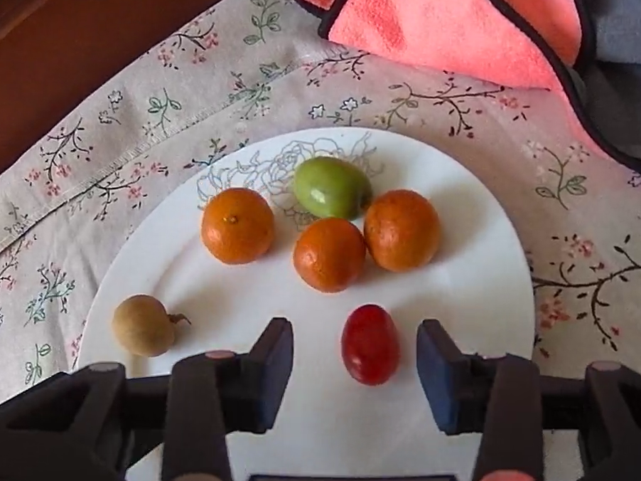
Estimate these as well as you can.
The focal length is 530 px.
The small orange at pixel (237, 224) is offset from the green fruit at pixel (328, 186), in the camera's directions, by 4.1 cm to the left, 1.6 cm down and 0.9 cm forward.
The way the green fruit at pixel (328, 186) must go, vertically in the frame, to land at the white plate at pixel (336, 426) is down.
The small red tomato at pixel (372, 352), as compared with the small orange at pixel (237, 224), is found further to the right in the image.
